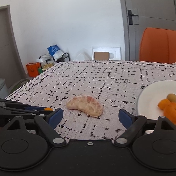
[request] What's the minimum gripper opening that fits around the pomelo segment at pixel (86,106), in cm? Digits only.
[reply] 4.0
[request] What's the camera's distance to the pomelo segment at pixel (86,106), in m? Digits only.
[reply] 0.230
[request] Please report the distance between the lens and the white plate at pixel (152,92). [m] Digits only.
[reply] 0.207
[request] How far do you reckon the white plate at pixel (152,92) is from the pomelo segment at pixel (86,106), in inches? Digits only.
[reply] 5.8
